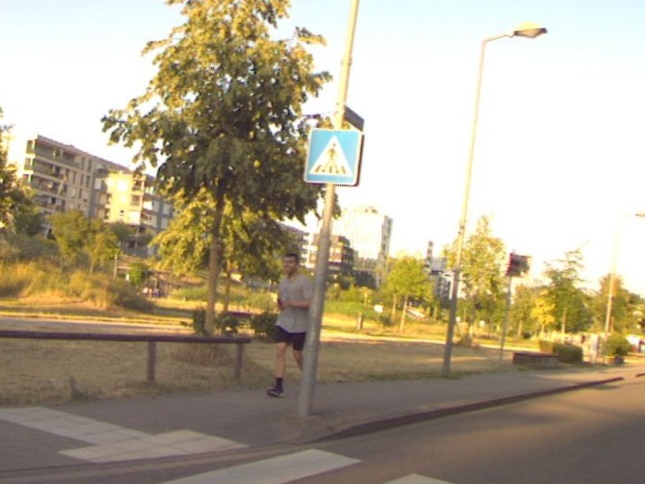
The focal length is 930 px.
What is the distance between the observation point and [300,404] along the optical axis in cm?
1193

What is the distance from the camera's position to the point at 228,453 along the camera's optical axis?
8.44m

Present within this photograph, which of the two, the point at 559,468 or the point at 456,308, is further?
the point at 456,308

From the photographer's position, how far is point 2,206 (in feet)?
117

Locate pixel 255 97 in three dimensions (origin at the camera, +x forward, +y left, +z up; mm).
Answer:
(15541, 1132, 2287)

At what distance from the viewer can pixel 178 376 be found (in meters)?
13.2

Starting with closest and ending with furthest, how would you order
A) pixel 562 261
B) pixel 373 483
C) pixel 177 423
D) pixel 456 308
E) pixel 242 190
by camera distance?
pixel 373 483 < pixel 177 423 < pixel 242 190 < pixel 456 308 < pixel 562 261

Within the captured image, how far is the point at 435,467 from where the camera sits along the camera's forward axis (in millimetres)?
9423

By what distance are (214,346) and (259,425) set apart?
2358mm

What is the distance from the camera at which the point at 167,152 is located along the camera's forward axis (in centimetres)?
1461

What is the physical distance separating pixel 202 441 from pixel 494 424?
6.77m

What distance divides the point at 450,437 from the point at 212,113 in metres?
6.07

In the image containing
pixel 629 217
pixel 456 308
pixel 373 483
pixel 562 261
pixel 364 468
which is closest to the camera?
pixel 373 483

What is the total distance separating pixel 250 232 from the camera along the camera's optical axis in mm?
27520

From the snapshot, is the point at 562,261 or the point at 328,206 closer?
the point at 328,206

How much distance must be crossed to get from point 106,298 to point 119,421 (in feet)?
92.6

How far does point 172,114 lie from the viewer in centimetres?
1493

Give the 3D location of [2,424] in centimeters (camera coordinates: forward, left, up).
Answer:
(800, 286, -158)

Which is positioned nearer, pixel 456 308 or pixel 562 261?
pixel 456 308

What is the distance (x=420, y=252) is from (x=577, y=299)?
39.9ft

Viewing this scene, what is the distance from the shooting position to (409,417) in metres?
12.4

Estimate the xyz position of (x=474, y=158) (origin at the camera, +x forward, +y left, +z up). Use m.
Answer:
(21.26, -3.17, 1.71)

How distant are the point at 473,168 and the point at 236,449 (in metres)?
13.6
